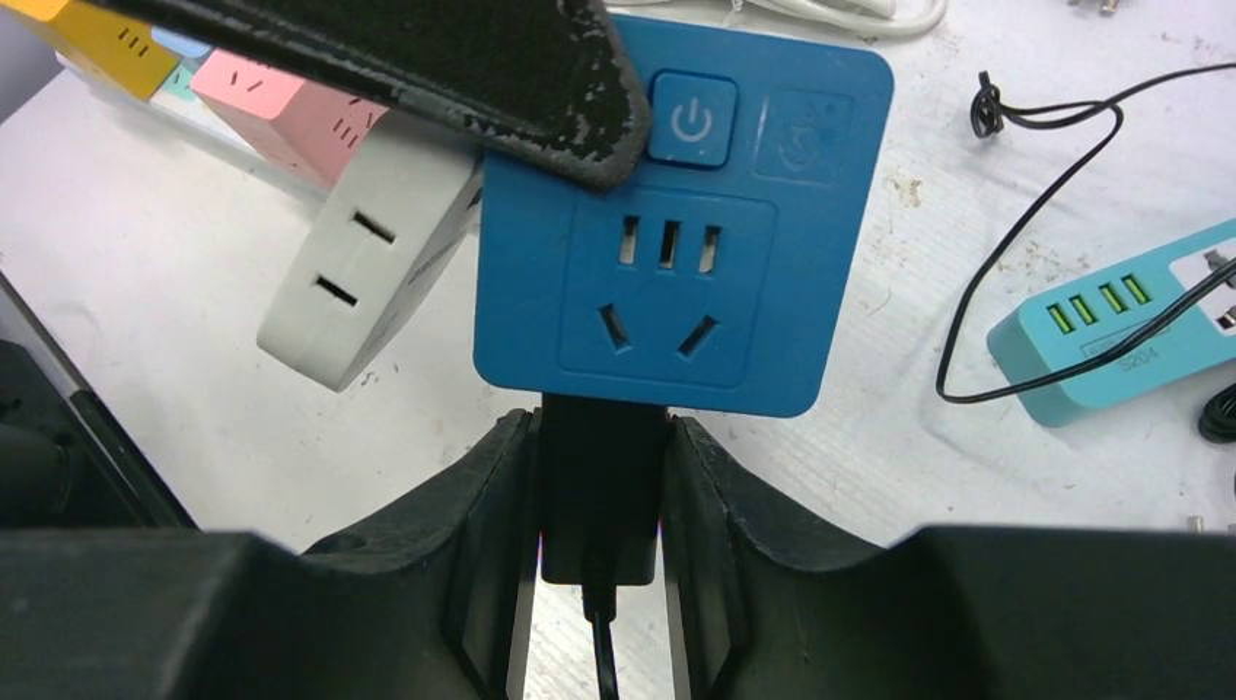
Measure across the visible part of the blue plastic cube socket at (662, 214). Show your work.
Physical size: about 5.6 cm
Edges: (486, 191), (856, 240)
Size in the image = sqrt((856 - 486)^2 + (240 - 191)^2) = 373 px
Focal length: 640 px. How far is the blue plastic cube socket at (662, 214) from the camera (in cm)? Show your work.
Distance from the camera = focal length * physical size / size in the image = 640 * 5.6 / 373 = 9.6 cm
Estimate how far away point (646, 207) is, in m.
0.09
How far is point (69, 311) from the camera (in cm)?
37.4
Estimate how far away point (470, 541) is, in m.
0.08
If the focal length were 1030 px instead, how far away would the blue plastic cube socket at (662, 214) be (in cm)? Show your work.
Distance from the camera = focal length * physical size / size in the image = 1030 * 5.6 / 373 = 15.5 cm
